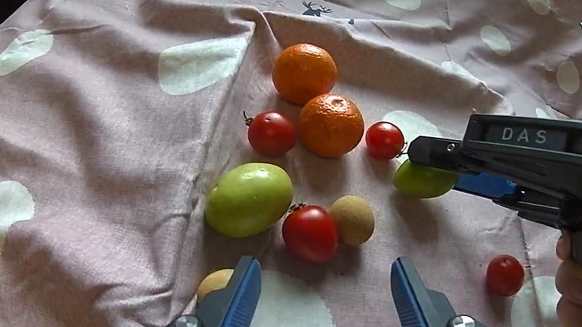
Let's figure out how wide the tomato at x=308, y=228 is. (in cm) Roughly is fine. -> Maybe 3 cm.
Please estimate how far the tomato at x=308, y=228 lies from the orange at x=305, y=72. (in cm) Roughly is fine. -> I'd say 11 cm.
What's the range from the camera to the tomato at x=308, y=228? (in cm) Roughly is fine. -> Its depth is about 15 cm.
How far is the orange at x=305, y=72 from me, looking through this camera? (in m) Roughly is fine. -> Roughly 0.20 m.
